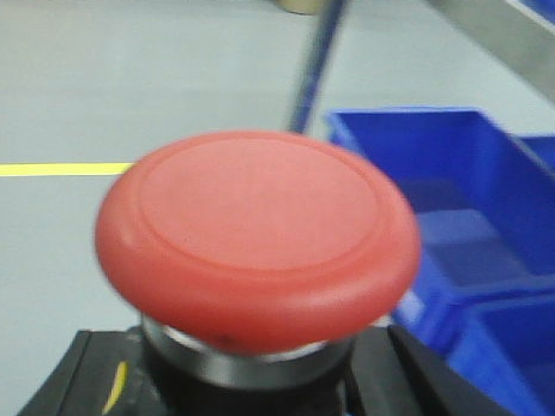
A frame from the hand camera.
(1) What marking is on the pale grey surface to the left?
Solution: It has a straight yellow stripe running across it.
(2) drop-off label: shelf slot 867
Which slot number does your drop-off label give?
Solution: The label gives slot 867.
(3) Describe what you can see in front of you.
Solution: A large red, rounded, button-like object with a silvery collar fills the middle of the view, just above dark gripper parts. Behind it is a pale grey surface with a yellow line on the left, and blue open bins sit on the right. A dark blue pole rises behind the red object.
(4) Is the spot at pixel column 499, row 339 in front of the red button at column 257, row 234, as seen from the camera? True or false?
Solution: False
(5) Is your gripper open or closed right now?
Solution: Closed around an object.
